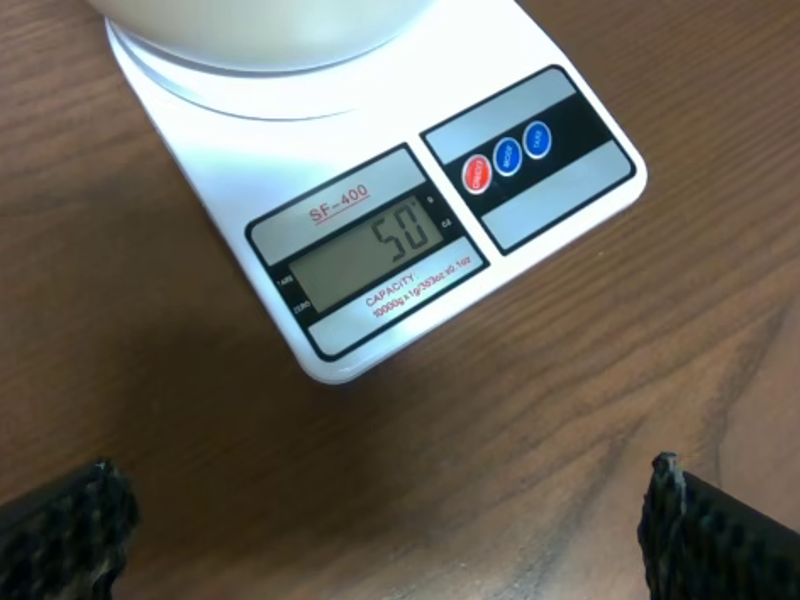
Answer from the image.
Before approaching the display at (x=397, y=234), how far must I move horizontally and vertically to be lined up? Round it. Just 0 centimetres right and 1 centimetre up.
How far to go forward till I'm level with the display at (x=397, y=234)? Round it. That'd be 11 centimetres.
Does the hand's line of travel pass the white digital scale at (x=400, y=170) at a distance of 5 centimetres or less? (Y/N) Y
Still short of the white digital scale after the jaws advance 7 centimetres straight ahead? (Y/N) Y
